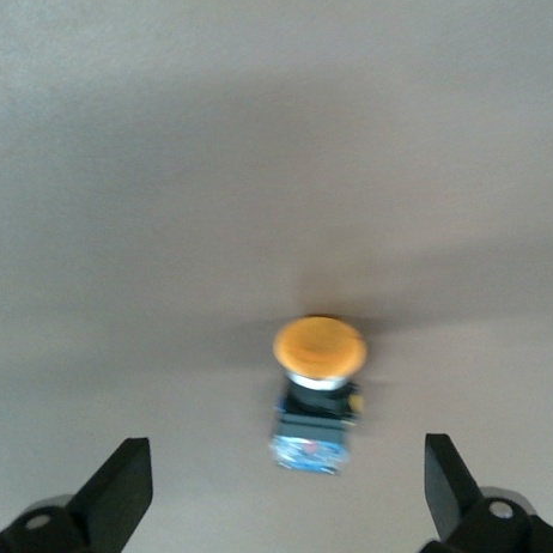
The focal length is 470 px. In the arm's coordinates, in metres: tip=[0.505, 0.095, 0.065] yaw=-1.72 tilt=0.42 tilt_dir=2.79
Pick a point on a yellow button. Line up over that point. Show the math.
Yellow button: pixel (317, 346)
Going straight down, the gripper lands at: (304, 364)
Error right in the picture ≈ 0.005 m
Error up in the picture ≈ 0.004 m
Picture right, in the arm's axes = (cos(yaw), sin(yaw)) = (cos(-1.72), sin(-1.72)) = (-0.149, -0.989)
Picture up, in the arm's axes = (-sin(yaw), cos(yaw)) = (0.989, -0.149)
Move = error right × picture right + error up × picture up = 0.005 × (-0.149, -0.989) + 0.004 × (0.989, -0.149) = (0.003, -0.006) m
Goal = tip + move = (0.505, 0.095) + (0.003, -0.006) = (0.508, 0.089) m
Length of the move = √(0.003² + (-0.006)²) = 0.007 m
Lined up before moving (within 0.02 m)? 0.007 < 0.02, so yes
